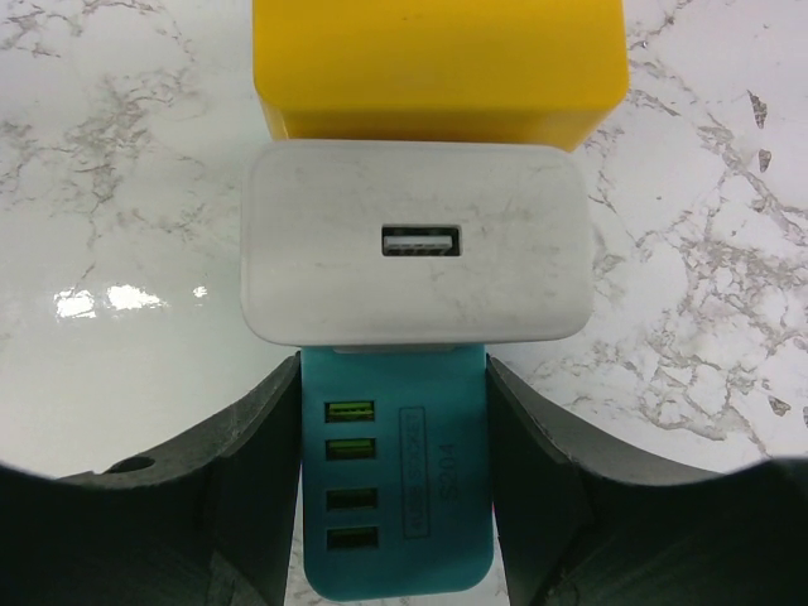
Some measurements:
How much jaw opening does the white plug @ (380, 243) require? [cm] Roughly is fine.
3 cm

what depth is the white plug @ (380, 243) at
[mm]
74 mm

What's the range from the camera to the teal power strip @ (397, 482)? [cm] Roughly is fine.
12 cm

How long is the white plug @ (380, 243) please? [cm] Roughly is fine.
5 cm

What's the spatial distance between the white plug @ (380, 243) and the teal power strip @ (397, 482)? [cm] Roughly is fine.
7 cm

